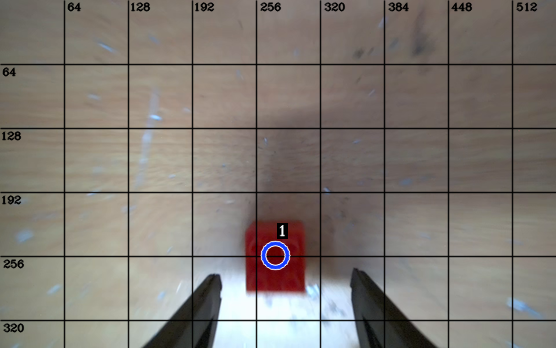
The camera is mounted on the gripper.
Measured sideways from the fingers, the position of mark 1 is 0.4 centimeters to the left.
